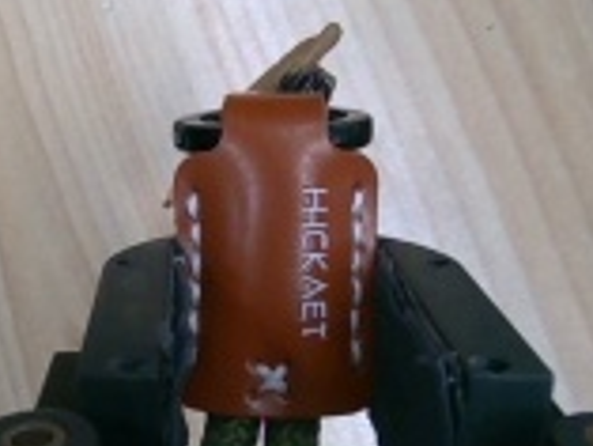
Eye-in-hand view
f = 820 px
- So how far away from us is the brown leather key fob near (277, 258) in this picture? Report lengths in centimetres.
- About 8.9 cm from the camera.
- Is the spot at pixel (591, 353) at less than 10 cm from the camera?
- no
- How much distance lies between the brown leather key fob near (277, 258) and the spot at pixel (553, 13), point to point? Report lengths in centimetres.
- Straight line: 16.4 cm.
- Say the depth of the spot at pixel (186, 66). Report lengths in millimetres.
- 209 mm from the camera.
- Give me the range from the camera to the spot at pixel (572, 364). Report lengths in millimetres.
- I'd say 210 mm.
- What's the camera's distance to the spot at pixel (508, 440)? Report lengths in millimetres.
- Roughly 75 mm.
